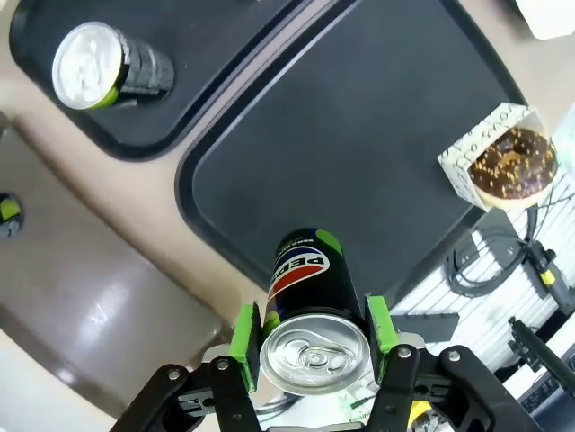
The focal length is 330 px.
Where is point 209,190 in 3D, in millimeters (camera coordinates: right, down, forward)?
(-72, -28, 299)

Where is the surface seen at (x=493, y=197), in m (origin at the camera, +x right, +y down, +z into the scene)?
(0.182, -0.020, 0.248)

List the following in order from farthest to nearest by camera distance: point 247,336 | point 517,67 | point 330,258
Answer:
point 517,67 → point 330,258 → point 247,336

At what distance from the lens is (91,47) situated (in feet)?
0.48

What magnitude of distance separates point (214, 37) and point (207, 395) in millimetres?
272

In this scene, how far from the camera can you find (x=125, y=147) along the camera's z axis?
27.8 cm

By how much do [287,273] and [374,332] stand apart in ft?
0.20

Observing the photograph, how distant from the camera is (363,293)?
0.35m

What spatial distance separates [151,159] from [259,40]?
0.478ft

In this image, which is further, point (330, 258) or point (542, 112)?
point (542, 112)

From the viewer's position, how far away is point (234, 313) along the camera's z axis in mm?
345

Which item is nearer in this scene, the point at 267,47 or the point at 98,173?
the point at 267,47

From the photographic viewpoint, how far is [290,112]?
0.918 ft

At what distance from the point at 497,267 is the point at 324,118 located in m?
0.48

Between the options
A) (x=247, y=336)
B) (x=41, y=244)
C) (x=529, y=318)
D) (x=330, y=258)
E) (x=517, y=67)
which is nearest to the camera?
(x=247, y=336)

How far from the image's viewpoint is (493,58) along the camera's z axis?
261mm

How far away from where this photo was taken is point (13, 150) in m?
0.27

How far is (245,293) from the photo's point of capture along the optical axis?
1.108ft

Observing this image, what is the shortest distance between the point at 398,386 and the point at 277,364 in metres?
0.06

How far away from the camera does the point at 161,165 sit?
289 mm

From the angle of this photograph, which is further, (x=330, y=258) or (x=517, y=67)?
(x=517, y=67)

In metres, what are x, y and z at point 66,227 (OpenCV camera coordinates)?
(-0.241, 0.008, 0.299)

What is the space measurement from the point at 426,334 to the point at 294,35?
0.55 m
